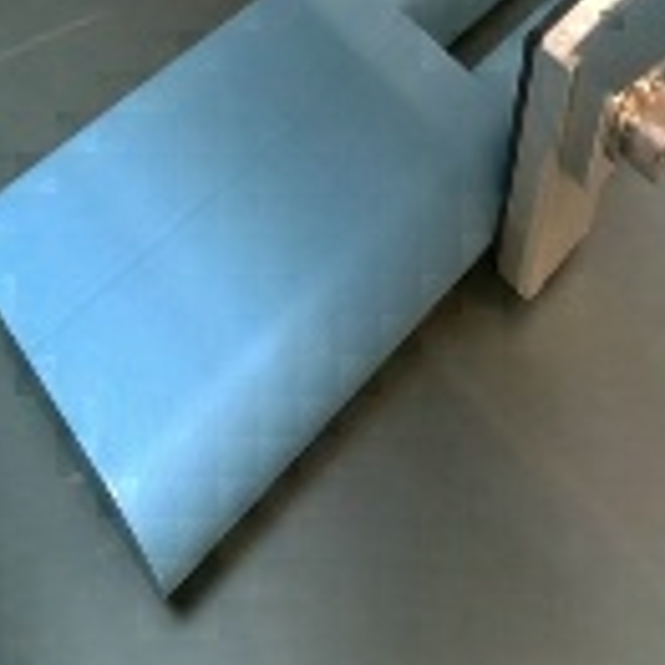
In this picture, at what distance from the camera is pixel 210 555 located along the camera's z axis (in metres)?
0.119

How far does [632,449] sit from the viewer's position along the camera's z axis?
0.411 feet

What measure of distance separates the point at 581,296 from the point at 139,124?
8.0cm

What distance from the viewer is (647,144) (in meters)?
0.113

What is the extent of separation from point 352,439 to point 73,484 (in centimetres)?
4.3

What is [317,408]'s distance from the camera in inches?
4.95

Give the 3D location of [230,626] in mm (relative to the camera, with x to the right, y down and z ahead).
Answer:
(-14, 31, 115)

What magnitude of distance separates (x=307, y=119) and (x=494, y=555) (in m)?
0.063

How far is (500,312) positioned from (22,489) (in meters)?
0.080

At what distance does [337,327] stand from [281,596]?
3.1 centimetres

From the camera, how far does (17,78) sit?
0.161 metres

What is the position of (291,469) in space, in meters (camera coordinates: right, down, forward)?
(-0.006, 0.016, 0.125)

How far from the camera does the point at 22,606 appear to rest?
116mm

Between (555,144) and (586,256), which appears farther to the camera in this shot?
(586,256)

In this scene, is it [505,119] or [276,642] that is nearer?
[276,642]

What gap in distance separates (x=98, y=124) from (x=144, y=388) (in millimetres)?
42

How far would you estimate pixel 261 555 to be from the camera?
0.390 feet

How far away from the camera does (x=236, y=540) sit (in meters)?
0.120

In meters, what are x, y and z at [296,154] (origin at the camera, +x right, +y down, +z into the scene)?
(-0.006, -0.023, 0.134)

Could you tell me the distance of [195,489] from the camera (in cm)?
11.7

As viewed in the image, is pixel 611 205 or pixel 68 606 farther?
pixel 611 205
